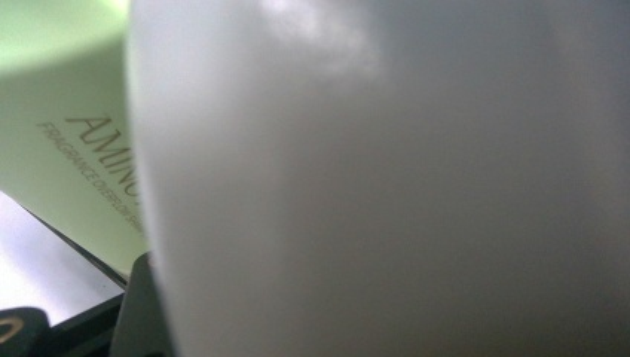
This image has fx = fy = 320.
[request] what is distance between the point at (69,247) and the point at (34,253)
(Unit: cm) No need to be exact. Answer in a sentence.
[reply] The direct distance between the point at (69,247) and the point at (34,253) works out to 2 centimetres.
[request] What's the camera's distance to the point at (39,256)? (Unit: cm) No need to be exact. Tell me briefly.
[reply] The point at (39,256) is at a depth of 22 centimetres.
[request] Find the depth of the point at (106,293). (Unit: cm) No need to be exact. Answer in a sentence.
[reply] The estimated depth of the point at (106,293) from the camera is 21 centimetres.
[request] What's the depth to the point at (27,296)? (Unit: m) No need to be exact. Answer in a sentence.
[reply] The camera sees the point at (27,296) at a depth of 0.21 metres.
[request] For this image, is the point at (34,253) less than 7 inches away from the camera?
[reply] no
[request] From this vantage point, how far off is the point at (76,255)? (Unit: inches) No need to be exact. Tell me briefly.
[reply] The point at (76,255) sits 9 inches from the camera.
